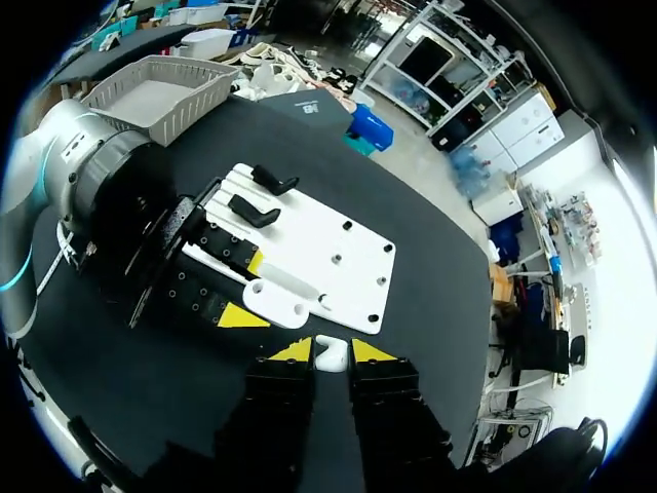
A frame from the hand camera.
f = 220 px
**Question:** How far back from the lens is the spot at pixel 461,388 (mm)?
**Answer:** ~346 mm

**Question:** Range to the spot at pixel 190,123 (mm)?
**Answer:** ~277 mm

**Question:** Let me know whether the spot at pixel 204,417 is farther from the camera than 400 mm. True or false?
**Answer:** False

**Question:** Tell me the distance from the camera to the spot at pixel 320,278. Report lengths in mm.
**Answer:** ~289 mm

